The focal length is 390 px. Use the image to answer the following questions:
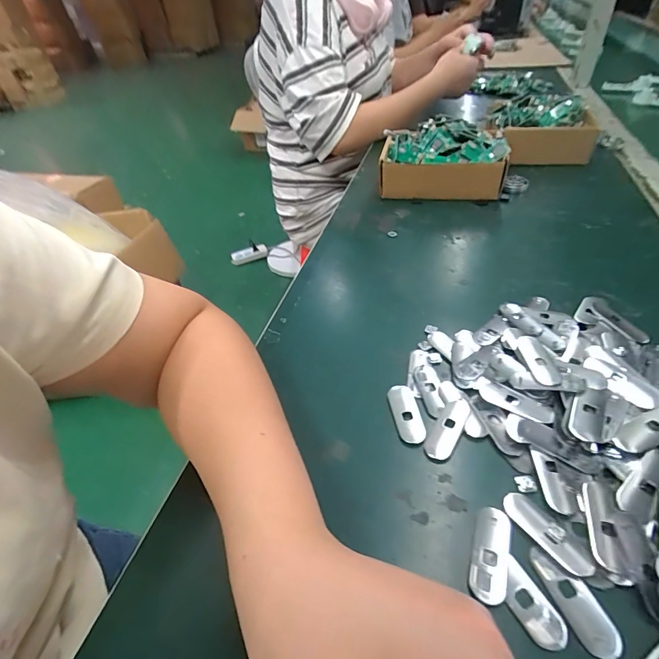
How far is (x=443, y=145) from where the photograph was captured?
1.667ft

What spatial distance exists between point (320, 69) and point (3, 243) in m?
0.65

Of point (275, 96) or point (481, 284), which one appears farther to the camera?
point (275, 96)

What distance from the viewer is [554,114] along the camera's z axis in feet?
1.92

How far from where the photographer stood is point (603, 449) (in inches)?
9.63

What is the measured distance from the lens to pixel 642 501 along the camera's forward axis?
220 millimetres

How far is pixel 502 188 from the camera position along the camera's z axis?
52.1 cm

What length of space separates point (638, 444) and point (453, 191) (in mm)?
389

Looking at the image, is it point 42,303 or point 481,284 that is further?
point 481,284

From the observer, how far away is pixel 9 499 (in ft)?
0.64

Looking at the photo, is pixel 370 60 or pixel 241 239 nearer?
pixel 370 60

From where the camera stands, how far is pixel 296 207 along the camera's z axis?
92.9 centimetres

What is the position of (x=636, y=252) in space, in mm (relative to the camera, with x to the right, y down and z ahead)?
(320, -80, 402)

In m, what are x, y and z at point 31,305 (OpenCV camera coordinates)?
(-0.150, -0.012, 0.193)

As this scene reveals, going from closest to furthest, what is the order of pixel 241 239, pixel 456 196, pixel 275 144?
pixel 456 196, pixel 275 144, pixel 241 239

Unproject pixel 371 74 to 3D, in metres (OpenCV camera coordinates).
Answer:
(0.087, -0.524, 0.793)

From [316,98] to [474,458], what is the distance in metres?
0.68

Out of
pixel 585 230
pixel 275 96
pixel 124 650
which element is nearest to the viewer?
pixel 124 650

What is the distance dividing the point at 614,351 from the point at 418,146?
0.38 meters

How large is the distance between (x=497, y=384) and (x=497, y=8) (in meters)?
1.88

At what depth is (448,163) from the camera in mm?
509

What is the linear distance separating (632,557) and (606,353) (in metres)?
0.14

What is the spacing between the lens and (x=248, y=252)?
68.25 inches
